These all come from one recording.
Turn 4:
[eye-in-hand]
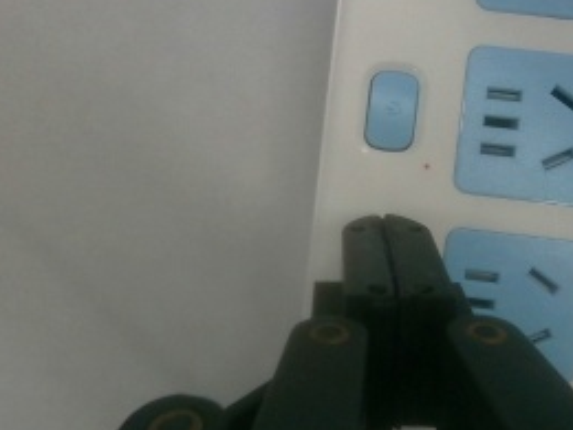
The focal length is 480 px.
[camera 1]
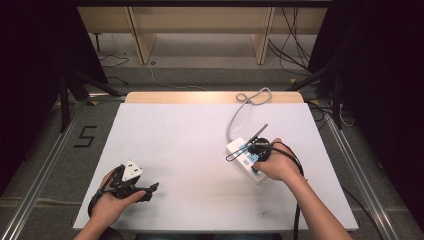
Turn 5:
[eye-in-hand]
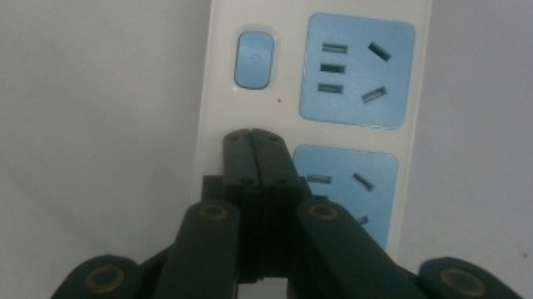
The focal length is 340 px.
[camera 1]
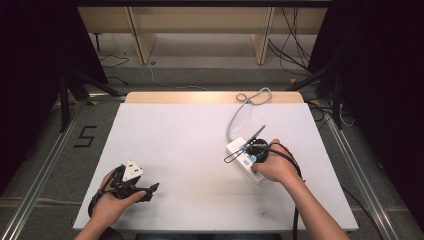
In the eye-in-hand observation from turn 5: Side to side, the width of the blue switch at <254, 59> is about 11 millimeters.
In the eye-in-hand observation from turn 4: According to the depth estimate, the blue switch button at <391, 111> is 112 millimeters from the camera.
